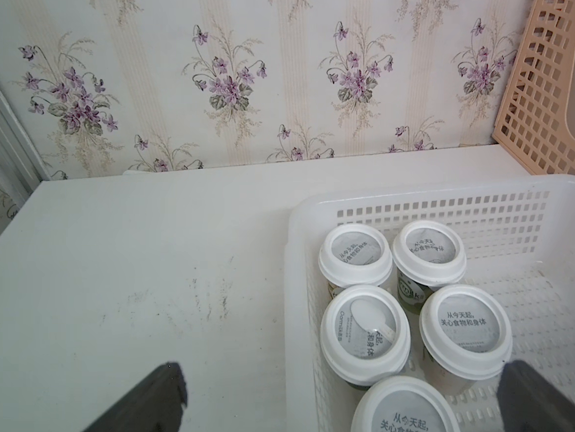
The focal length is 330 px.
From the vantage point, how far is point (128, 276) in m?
0.437

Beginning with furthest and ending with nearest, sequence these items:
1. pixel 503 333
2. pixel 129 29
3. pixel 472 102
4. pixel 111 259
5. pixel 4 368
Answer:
pixel 472 102
pixel 129 29
pixel 111 259
pixel 4 368
pixel 503 333

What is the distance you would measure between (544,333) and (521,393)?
0.322 meters

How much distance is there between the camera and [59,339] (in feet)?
1.276

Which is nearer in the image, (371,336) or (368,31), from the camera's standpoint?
(371,336)

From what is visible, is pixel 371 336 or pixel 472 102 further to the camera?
pixel 472 102

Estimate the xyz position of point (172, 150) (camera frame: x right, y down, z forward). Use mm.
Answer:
(-190, -107, 601)

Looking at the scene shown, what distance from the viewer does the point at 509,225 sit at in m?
0.344

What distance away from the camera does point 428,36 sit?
495mm

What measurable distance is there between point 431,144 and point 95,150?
0.592 metres

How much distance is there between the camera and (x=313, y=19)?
48.3cm

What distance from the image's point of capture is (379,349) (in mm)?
250

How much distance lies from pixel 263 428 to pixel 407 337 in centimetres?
14.5

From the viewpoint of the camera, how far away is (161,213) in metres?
0.513

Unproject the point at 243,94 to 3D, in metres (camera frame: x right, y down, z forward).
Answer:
(-0.068, -0.186, 0.548)

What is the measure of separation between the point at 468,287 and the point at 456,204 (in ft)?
0.345

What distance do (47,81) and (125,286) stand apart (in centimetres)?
32.1

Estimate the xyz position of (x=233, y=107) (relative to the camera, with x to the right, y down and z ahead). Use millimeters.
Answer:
(-86, -169, 559)

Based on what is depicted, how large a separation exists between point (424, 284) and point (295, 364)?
137 mm

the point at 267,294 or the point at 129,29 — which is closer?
the point at 267,294

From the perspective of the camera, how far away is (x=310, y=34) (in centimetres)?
49.5

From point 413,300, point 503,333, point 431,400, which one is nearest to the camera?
point 431,400

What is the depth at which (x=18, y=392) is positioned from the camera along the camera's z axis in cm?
35.5
